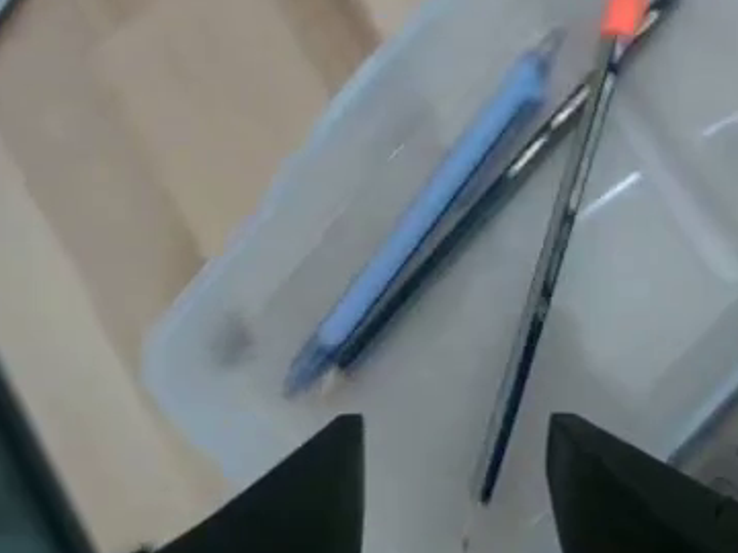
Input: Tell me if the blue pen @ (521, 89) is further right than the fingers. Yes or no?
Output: yes
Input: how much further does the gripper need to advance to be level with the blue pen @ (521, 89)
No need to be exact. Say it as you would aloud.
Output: five inches
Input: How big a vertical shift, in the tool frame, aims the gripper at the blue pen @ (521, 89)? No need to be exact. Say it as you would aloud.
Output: two inches up
